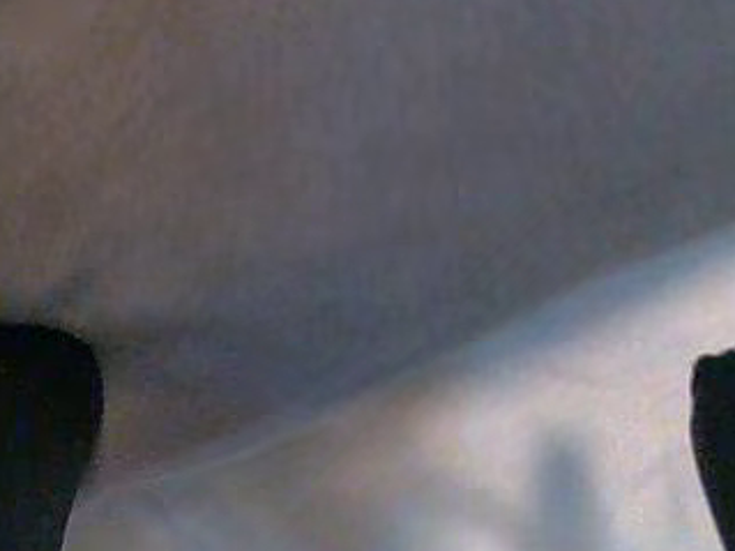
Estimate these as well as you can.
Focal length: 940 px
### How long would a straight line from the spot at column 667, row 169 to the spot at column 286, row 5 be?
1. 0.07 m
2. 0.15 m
1

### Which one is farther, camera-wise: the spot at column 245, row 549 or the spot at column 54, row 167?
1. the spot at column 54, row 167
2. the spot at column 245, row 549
2

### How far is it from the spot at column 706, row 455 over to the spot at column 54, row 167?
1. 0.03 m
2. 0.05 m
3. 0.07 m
3

